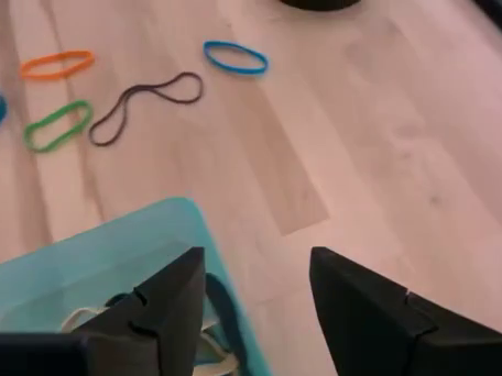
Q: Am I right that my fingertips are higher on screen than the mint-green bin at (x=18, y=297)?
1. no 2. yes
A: 2. yes
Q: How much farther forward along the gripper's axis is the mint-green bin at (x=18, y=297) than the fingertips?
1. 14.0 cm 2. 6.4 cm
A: 1. 14.0 cm
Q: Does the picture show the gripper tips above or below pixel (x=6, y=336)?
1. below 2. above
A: 2. above
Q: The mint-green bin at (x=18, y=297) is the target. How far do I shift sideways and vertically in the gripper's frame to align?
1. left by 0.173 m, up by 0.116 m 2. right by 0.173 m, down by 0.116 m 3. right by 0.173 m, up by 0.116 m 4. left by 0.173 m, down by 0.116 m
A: 4. left by 0.173 m, down by 0.116 m
